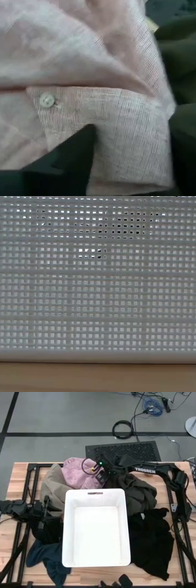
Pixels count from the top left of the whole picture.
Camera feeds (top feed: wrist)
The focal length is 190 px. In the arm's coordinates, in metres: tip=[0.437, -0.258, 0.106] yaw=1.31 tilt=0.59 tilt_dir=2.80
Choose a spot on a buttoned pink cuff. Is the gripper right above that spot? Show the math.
Buttoned pink cuff: pixel (102, 126)
Where the gripper would land: (131, 133)
Gap right in the picture: about -0.017 m
Gap up in the picture: about 0.003 m
Picture right, in the arm's axes = (cos(yaw), sin(yaw)) = (cos(1.31), sin(1.31)) = (0.258, 0.966)
Picture up, in the arm's axes = (-sin(yaw), cos(yaw)) = (-0.966, 0.258)
Move = gap right * picture right + gap up * picture up = -0.017 * (0.258, 0.966) + 0.003 * (-0.966, 0.258) = (-0.007, -0.016) m
New position = tip + move = (0.437, -0.258) + (-0.007, -0.016) = (0.430, -0.274) m
Length of the move = sqrt((-0.007)^2 + (-0.016)^2) = 0.017 m
Lined up (within 0.02 m)? 0.017 < 0.02, so yes
